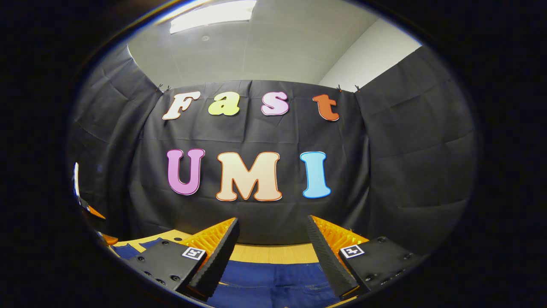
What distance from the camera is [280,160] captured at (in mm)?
706

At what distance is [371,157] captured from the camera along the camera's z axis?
0.78 metres

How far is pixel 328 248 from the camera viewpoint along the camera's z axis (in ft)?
0.24

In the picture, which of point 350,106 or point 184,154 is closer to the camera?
point 184,154

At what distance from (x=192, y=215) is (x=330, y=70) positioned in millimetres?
2242

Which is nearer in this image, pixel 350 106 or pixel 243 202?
pixel 243 202

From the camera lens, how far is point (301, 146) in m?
0.74

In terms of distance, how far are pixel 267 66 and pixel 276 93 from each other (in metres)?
1.17

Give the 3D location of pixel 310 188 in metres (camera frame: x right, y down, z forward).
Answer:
(0.188, 0.188, 0.681)

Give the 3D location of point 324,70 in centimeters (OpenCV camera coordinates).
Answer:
(71.5, -140.3, 148.3)

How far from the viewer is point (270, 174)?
67.5cm

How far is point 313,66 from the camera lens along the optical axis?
4.741 ft

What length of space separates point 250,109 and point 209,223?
2.547 feet

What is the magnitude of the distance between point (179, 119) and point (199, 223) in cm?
71.4

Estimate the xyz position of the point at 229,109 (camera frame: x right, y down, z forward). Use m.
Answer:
(-0.271, -0.328, 0.754)

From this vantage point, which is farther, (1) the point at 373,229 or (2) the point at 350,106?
(2) the point at 350,106

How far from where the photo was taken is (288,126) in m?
0.76

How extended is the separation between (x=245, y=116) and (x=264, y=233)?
0.75 metres

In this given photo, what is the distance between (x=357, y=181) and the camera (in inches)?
29.69

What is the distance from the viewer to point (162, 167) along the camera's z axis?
1.991ft

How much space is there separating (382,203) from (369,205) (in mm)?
117
